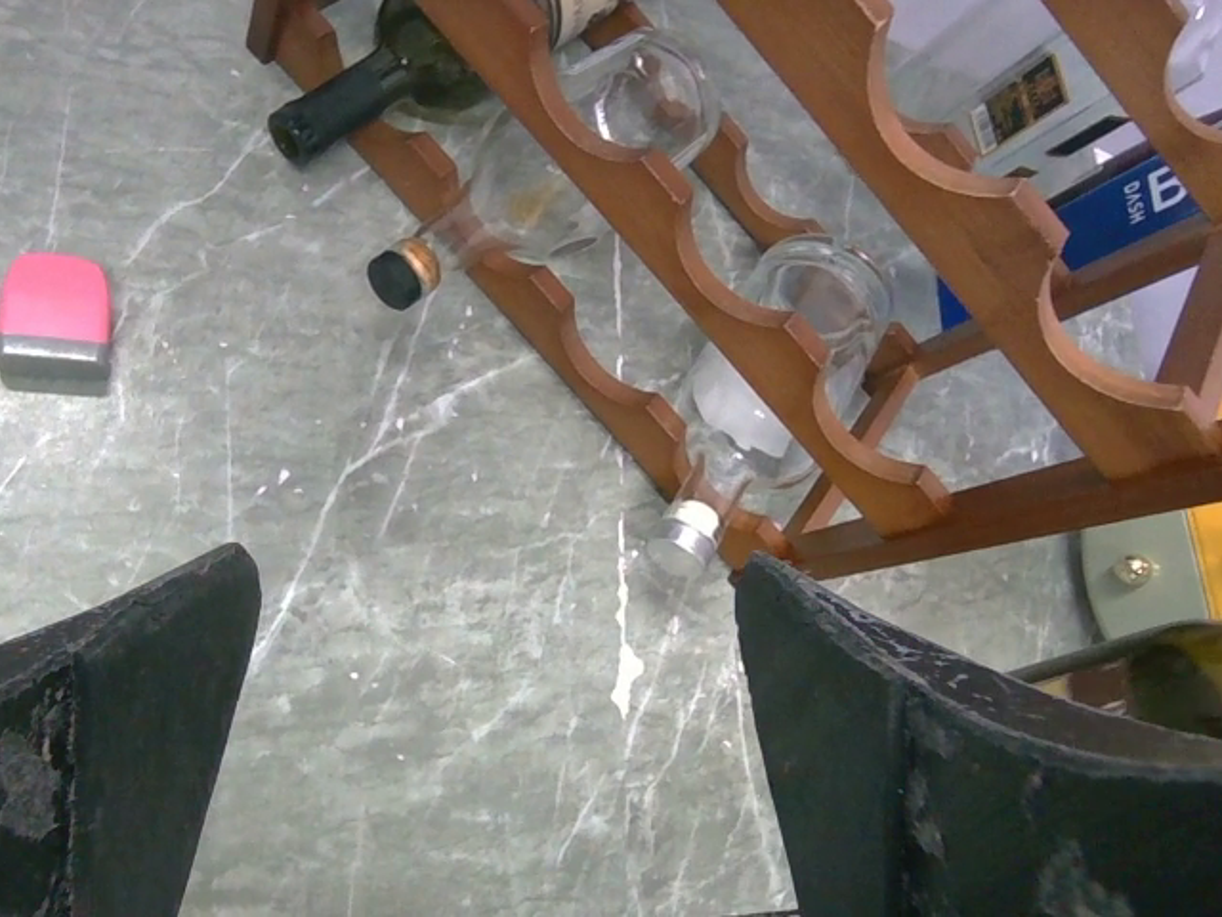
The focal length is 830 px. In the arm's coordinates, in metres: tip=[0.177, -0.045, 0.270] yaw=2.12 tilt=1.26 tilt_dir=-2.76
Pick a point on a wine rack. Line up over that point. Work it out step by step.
Wine rack: at (1169, 459)
Spot straight below the gripper: (255, 668)
Gap right in the picture ≈ 0.269 m
Gap up in the picture ≈ 0.066 m
Picture right, in the arm's axes = (cos(yaw), sin(yaw)) = (cos(2.12), sin(2.12)) = (-0.522, 0.853)
Picture up, in the arm's axes = (-sin(yaw), cos(yaw)) = (-0.853, -0.522)
Move = gap right × picture right + gap up × picture up = 0.269 × (-0.522, 0.853) + 0.066 × (-0.853, -0.522) = (-0.197, 0.195) m
New position = tip + move = (0.177, -0.045) + (-0.197, 0.195) = (-0.020, 0.150) m
Length of the move = √((-0.197)² + 0.195²) = 0.277 m
Lined up to begin with (within 0.02 m)? 0.277 ≥ 0.02, so no
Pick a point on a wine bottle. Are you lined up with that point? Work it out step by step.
Wine bottle: at (415, 67)
Spot straight below the gripper: (255, 668)
Gap right in the picture ≈ 0.039 m
Gap up in the picture ≈ 0.310 m
Picture right, in the arm's axes = (cos(yaw), sin(yaw)) = (cos(2.12), sin(2.12)) = (-0.522, 0.853)
Picture up, in the arm's axes = (-sin(yaw), cos(yaw)) = (-0.853, -0.522)
Move = gap right × picture right + gap up × picture up = 0.039 × (-0.522, 0.853) + 0.310 × (-0.853, -0.522) = (-0.285, -0.129) m
New position = tip + move = (0.177, -0.045) + (-0.285, -0.129) = (-0.108, -0.174) m
Length of the move = √((-0.285)² + (-0.129)²) = 0.313 m
Lined up (within 0.02 m)? 0.313 ≥ 0.02, so no
